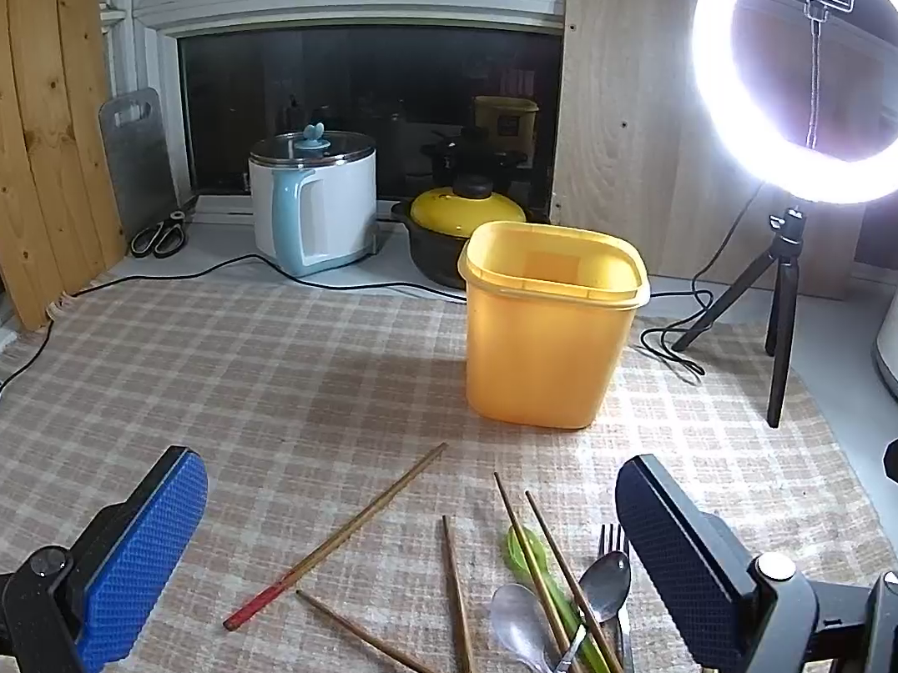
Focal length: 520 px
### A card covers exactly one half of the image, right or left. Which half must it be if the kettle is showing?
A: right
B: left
A

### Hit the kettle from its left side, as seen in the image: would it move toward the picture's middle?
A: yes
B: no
A

